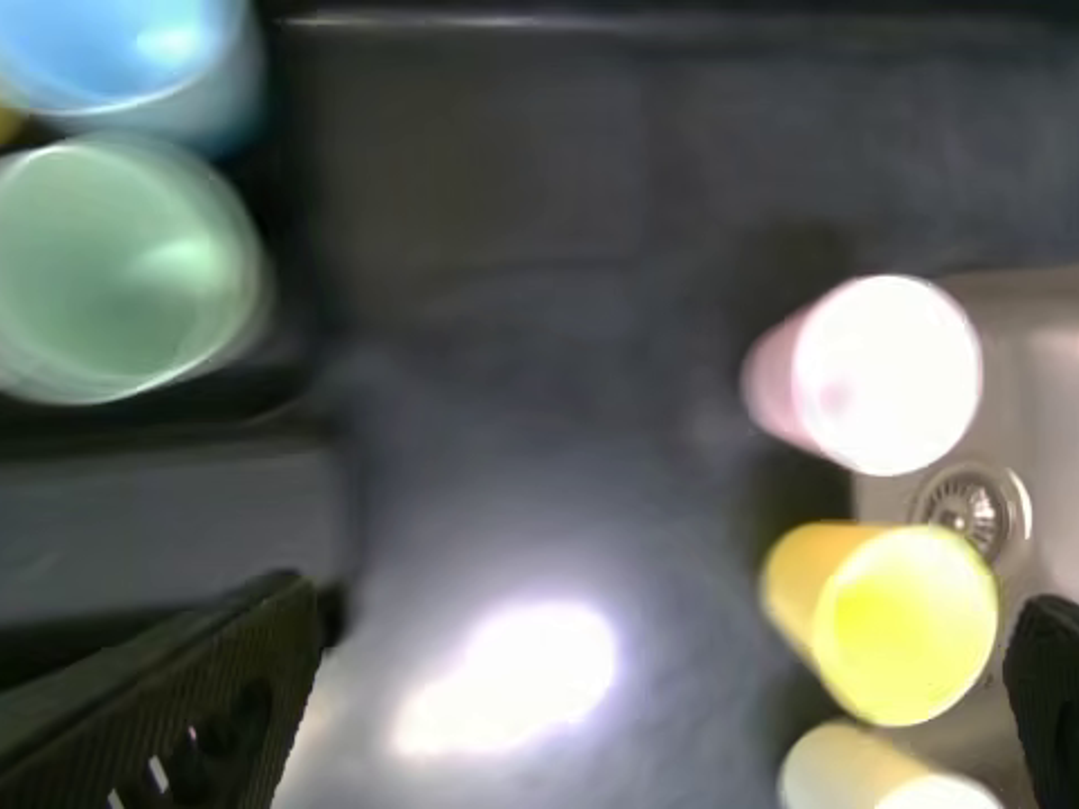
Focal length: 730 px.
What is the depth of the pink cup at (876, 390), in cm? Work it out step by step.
Real size ≈ 7.7 cm
Edges: (817, 301), (925, 464)
Apparent size = √((925 − 817)² + (464 − 301)²) = 196 px
Depth = focal length × real size / apparent size = 730 × 7.7 / 196 = 28.7 cm
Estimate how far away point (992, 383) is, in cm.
40.9
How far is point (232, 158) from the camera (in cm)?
30.7
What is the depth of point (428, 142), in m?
0.33
